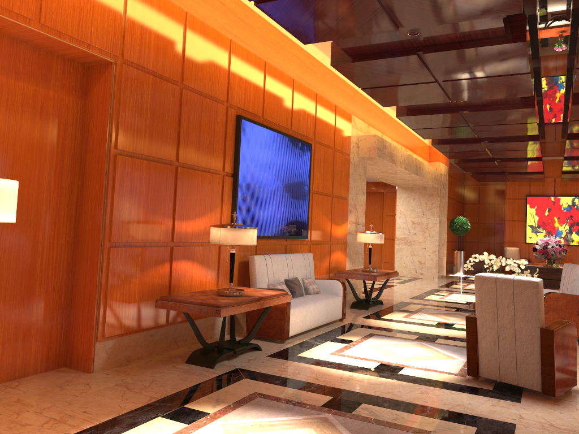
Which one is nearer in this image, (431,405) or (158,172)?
(431,405)

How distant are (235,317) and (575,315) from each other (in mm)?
4377

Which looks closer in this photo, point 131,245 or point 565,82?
point 131,245

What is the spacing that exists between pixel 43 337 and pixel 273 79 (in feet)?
13.7

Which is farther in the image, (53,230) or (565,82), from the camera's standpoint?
(565,82)

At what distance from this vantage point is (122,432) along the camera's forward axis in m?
3.03

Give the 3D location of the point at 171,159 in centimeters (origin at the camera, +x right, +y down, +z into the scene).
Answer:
(-116, -37, 493)

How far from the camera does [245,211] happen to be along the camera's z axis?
603cm

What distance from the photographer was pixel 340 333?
6261mm

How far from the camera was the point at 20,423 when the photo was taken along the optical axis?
10.1ft

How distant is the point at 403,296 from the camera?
33.6 ft

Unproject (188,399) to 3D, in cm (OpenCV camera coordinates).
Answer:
(-73, 147, 364)

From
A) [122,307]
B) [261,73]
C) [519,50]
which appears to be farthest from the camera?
[261,73]

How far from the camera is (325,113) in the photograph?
8226 millimetres

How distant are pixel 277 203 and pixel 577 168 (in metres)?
10.7

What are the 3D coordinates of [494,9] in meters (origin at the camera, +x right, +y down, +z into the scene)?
(1.81, -1.65, 4.42)

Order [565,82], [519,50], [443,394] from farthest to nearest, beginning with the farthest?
[565,82]
[519,50]
[443,394]

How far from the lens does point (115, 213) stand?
14.1 feet

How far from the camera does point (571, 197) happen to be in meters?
17.5

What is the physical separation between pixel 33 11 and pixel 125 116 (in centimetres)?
109

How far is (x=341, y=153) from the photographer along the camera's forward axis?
886 centimetres

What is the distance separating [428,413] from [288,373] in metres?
1.30

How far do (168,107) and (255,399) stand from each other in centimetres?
280
